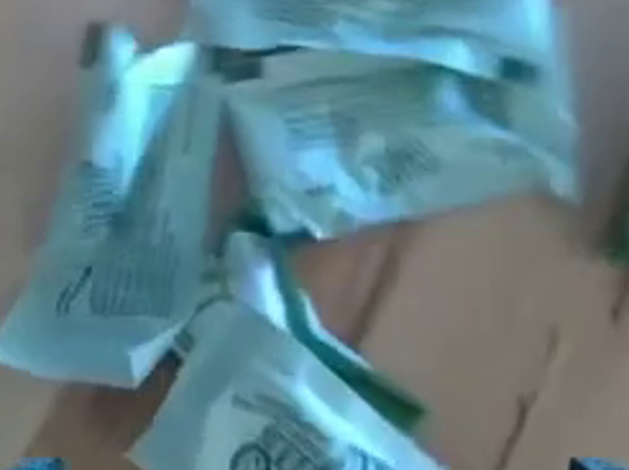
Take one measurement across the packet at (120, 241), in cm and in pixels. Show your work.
True size ≈ 6.0 cm
Edges: (78, 380), (180, 45)
Size in pixels = √((180 - 78)² + (380 - 45)²) = 350 px
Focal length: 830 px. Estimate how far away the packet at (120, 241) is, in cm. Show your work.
Depth = focal length × true size / size in pixels = 830 × 6.0 / 350 = 14.2 cm
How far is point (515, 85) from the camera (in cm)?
14.3
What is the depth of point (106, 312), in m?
0.139
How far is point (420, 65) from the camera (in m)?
0.142
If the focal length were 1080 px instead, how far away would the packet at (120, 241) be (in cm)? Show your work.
Depth = focal length × true size / size in pixels = 1080 × 6.0 / 350 = 18.5 cm
